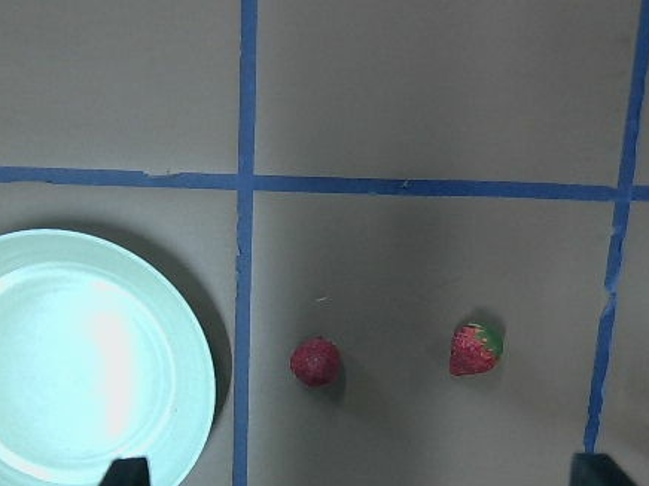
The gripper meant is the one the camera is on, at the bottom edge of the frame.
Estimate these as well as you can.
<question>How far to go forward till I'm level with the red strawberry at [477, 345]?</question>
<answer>26.9 cm.</answer>
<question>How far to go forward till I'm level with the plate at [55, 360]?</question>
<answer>28.1 cm.</answer>
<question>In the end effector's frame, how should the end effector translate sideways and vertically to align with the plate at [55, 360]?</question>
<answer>Left by 18.1 cm, down by 5.6 cm.</answer>
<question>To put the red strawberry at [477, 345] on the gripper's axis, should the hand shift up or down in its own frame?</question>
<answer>Down.</answer>
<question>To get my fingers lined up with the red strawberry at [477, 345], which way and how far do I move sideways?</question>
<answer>Right by 8.6 cm.</answer>
